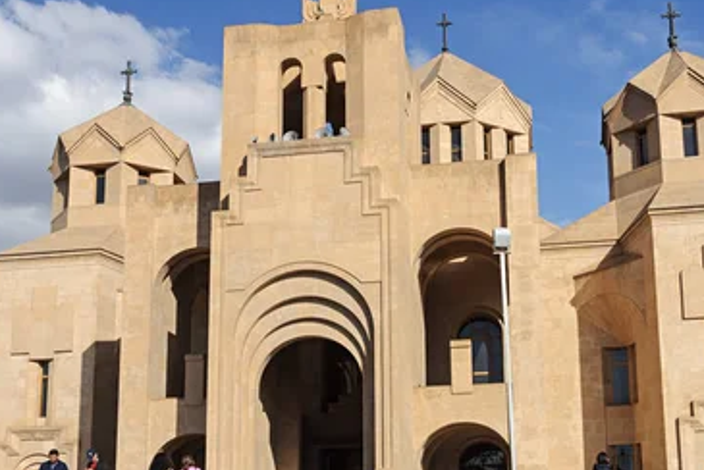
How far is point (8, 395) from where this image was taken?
104 ft

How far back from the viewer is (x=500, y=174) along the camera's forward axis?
28.2m

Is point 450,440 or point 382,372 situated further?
point 450,440

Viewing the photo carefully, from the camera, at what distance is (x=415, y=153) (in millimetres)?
30886

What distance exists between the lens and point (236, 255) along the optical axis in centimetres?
2623

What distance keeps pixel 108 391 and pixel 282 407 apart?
6541 millimetres

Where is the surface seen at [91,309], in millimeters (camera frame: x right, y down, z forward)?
(-7466, 2128, 31959)

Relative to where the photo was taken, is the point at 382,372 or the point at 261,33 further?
the point at 261,33

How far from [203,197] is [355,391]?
23.8 feet

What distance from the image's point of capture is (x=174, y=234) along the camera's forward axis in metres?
29.2

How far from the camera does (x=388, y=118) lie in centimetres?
2735

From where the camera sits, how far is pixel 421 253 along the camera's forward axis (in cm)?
2846

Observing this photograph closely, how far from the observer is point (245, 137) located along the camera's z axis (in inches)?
1120

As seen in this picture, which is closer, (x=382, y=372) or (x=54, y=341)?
(x=382, y=372)

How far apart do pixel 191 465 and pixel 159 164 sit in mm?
21414

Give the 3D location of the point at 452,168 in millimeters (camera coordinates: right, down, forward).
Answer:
(2579, -1712, 28531)

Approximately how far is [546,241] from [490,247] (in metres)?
4.09

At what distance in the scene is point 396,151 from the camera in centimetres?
2711

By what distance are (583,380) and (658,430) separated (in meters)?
3.65

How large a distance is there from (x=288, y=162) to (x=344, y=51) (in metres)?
3.85

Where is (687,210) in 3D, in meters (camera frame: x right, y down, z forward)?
(8.44, -0.61, 27.85)
